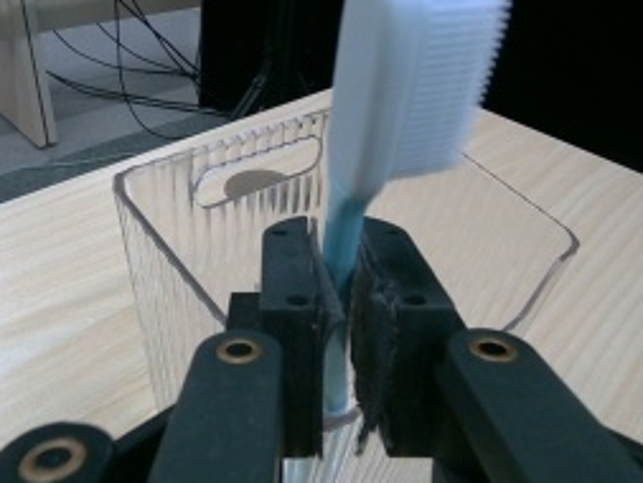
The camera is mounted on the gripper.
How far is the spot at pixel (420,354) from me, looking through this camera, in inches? 3.1 inches.
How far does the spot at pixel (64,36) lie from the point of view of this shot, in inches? 77.3 inches.
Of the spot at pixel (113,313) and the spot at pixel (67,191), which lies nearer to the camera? The spot at pixel (113,313).
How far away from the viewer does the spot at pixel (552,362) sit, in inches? 10.8 inches.
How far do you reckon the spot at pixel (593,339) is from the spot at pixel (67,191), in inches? 12.2 inches.
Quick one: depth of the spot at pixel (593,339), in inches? 11.4 inches.
